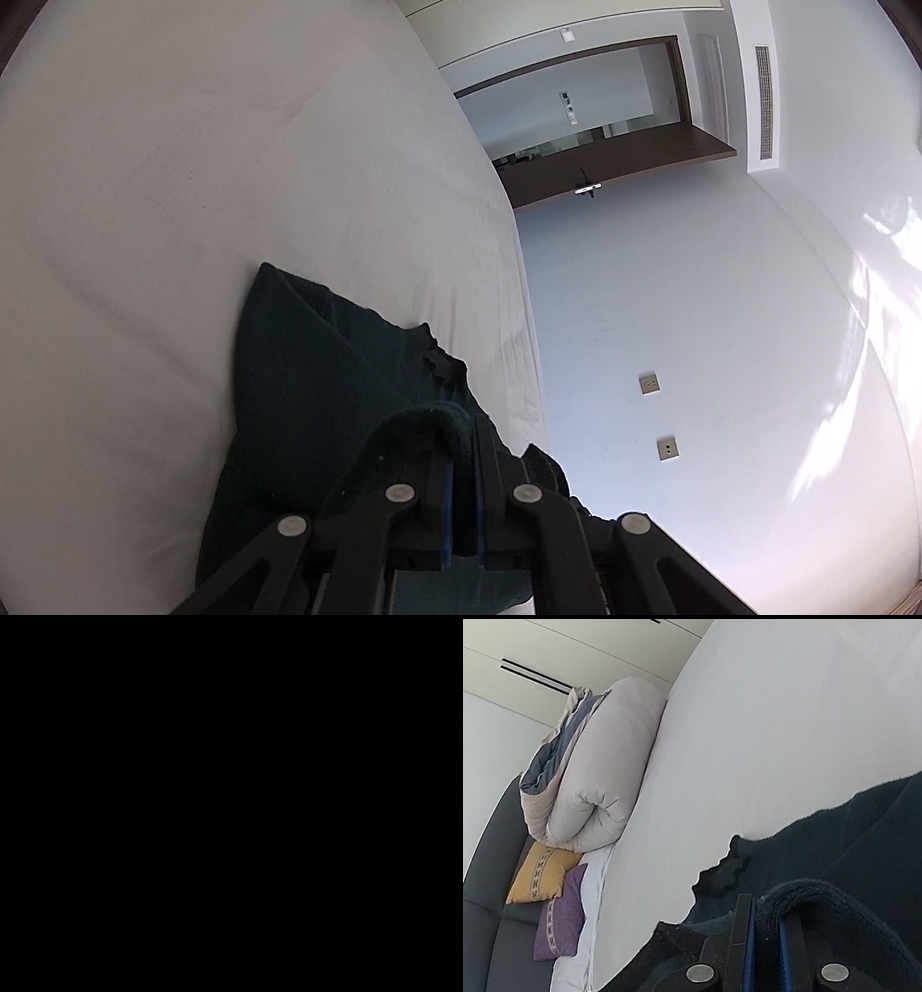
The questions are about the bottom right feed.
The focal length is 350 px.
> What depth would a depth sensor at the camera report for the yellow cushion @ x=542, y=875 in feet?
I'd say 5 ft.
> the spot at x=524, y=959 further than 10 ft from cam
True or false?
false
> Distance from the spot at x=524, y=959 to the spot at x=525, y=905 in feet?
Roughly 1 ft in a straight line.
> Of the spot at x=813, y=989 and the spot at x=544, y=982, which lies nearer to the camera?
Looks like the spot at x=813, y=989.
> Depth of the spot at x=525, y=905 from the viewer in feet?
It's 5 ft away.
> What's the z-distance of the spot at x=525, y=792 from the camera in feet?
Depth: 4 ft.
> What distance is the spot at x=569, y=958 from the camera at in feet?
It's 4 ft away.
